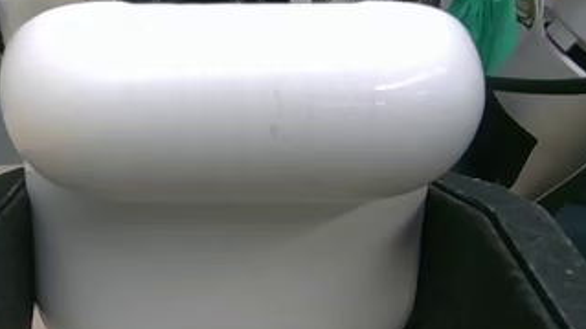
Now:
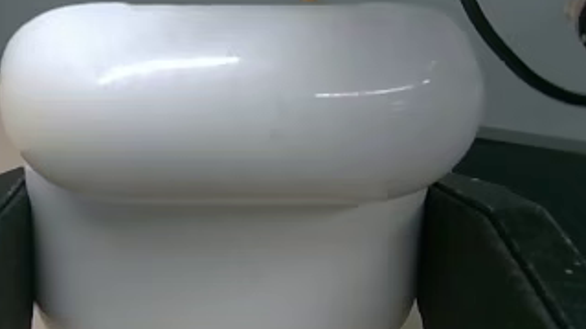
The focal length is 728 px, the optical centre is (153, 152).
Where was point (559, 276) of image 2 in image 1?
on the gripper
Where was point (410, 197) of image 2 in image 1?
on the gripper
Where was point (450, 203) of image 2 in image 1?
on the gripper
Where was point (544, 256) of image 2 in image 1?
on the gripper
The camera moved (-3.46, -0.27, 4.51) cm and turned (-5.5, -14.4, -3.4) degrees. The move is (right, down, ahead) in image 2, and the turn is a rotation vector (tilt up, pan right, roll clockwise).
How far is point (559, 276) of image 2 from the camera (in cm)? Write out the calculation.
Match in image 1: it moves with the camera, so can't triangulate
Depth by eye ≈ 6.7 cm
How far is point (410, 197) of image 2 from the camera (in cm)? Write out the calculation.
Match in image 1: it moves with the camera, so can't triangulate
Depth by eye ≈ 8.6 cm
